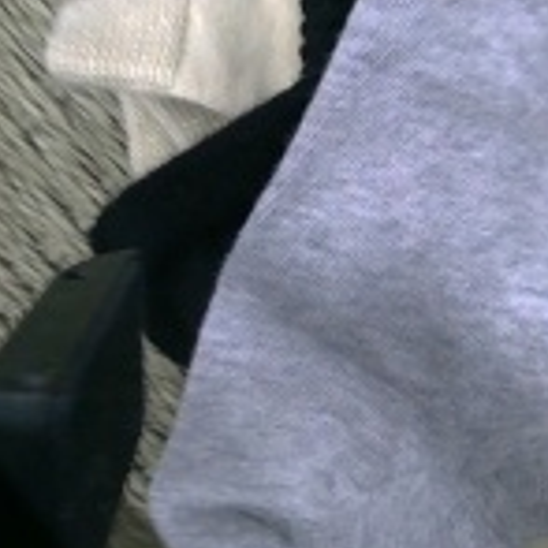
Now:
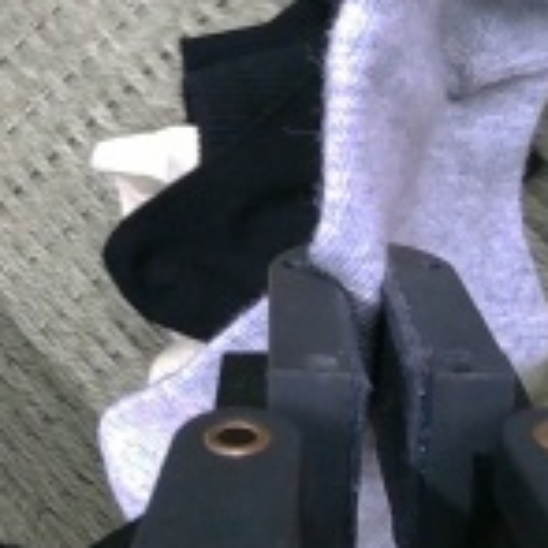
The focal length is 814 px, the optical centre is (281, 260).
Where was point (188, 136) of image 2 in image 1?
out of view
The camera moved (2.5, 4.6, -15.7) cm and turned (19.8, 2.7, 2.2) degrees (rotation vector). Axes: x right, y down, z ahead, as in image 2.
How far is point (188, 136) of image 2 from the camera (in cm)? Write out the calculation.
Same point in image 1: out of view, so can't triangulate
Estimated depth ≈ 28.1 cm
